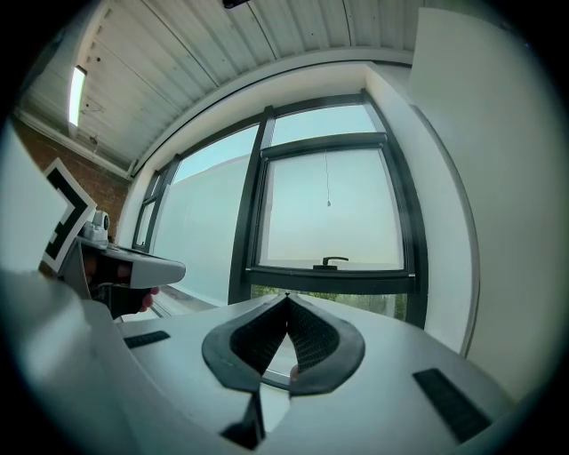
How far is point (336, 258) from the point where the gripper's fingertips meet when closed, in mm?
588

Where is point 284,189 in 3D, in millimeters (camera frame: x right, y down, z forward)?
(-23, -258, 864)

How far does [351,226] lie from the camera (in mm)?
672

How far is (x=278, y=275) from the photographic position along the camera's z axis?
0.662m

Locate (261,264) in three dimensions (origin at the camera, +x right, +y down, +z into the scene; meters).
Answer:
(-0.154, 0.214, 0.777)

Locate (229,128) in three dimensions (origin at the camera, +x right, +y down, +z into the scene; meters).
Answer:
(-0.682, -1.186, 1.292)

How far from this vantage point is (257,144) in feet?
2.992

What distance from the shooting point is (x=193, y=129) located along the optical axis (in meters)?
1.254

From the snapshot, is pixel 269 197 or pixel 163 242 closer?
pixel 269 197

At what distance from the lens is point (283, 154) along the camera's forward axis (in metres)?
0.847

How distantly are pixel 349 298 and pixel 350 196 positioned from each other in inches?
21.67

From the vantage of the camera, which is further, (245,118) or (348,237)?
(245,118)

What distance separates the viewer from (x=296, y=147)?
0.797m

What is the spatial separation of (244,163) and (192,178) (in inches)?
30.75

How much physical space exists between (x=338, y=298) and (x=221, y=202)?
1.035 meters

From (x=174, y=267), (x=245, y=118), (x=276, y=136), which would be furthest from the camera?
(x=245, y=118)

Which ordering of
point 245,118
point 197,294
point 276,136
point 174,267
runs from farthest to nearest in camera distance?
point 245,118
point 276,136
point 197,294
point 174,267

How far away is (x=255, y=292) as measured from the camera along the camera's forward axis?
754 millimetres

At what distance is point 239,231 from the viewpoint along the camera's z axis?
0.746 meters

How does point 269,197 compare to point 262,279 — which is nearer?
point 262,279

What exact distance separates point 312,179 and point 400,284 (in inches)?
29.68

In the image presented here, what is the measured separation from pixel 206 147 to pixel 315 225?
5.690 ft

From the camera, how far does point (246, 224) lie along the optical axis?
74.6cm

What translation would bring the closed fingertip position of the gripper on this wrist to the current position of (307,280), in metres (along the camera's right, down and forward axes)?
(0.101, 0.195, 0.507)

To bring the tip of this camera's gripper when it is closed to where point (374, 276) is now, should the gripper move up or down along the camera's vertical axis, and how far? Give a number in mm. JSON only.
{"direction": "down", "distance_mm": 161}

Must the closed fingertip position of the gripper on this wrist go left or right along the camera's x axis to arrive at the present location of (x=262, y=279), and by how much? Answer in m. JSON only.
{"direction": "left", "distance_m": 0.126}

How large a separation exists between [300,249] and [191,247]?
0.948 meters
